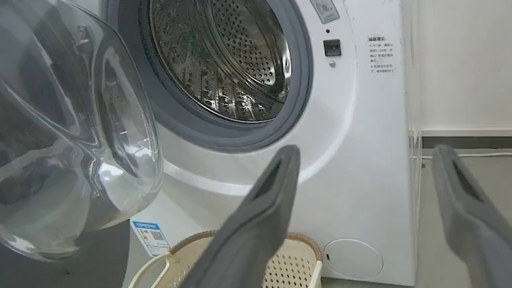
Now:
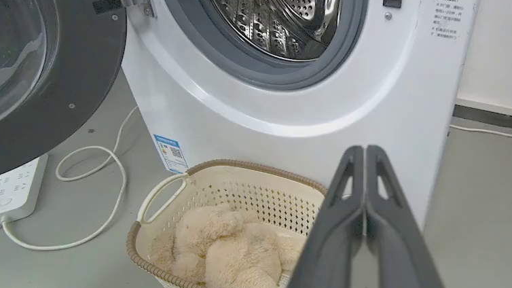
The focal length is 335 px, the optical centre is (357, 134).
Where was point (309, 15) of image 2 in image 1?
[271, 81]
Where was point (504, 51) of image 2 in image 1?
[455, 80]
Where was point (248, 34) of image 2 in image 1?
[215, 108]
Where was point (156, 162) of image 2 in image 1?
[139, 250]
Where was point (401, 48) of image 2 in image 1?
[350, 89]
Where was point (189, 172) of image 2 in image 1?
[171, 251]
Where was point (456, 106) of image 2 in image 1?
[423, 138]
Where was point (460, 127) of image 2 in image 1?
[434, 157]
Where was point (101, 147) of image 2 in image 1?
hidden
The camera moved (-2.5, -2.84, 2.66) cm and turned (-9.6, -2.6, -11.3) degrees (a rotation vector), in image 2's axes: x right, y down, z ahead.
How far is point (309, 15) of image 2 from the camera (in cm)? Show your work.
In image 1: (271, 81)
Lens distortion: small
Without the rotation = (271, 81) rotated by (9.6, 2.6, 11.3) degrees = (301, 7)
Disparity in x = 301 − 309 = -8 px, too small to triangulate
Depth by eye ≈ 84.8 cm
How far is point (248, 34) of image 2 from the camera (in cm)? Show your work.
In image 1: (215, 108)
Lens distortion: small
Without the rotation = (215, 108) rotated by (9.6, 2.6, 11.3) degrees = (242, 25)
Disparity in y = 25 − 34 = -9 px, too small to triangulate
Depth by eye ≈ 61.4 cm
